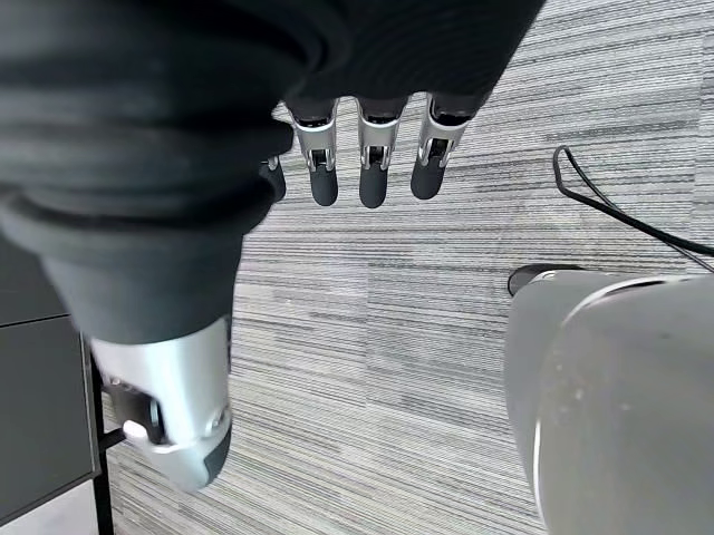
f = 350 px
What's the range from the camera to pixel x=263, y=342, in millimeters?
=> About 803 mm
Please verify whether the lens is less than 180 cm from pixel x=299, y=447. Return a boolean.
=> True
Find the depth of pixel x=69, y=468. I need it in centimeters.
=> About 71.8 cm
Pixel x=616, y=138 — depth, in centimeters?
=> About 45.1 cm
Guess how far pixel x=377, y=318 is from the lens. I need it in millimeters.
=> About 647 mm
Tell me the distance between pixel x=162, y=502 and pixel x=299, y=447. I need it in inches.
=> About 24.4 in
